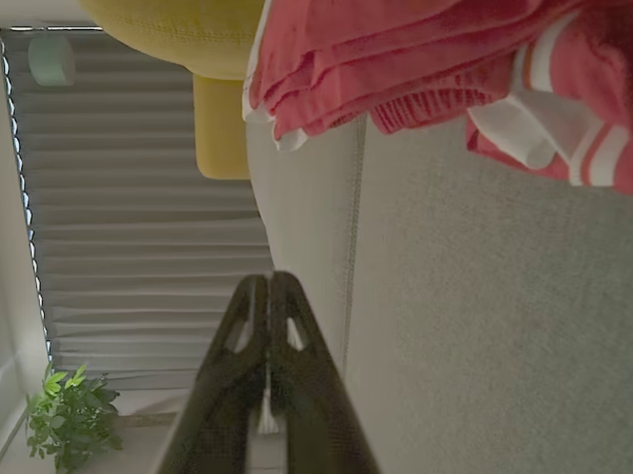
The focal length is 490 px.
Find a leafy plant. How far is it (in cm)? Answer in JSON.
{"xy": [70, 421], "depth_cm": 355.3}
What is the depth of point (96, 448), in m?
3.659
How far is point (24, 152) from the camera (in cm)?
380.0
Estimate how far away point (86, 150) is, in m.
3.819
